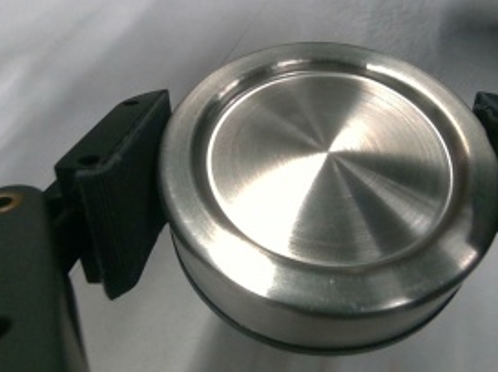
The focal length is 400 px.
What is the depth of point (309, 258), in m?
0.074
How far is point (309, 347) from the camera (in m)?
0.079
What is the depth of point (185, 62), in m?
0.208
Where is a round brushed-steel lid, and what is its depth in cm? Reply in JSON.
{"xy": [331, 175], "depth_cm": 8.6}
